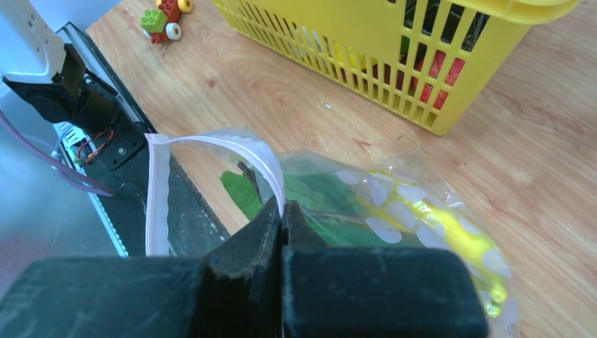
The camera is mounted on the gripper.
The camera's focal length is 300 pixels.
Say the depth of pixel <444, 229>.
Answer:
31.4 cm.
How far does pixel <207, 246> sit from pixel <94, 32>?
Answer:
52.9 cm.
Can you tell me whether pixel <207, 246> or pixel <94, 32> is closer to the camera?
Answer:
Pixel <207, 246>.
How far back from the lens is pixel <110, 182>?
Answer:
45.8 cm.
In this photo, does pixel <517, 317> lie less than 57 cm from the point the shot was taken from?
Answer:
Yes.
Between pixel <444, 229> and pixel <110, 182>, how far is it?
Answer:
46.3 cm.
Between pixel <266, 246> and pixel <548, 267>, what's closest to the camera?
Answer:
Pixel <266, 246>.
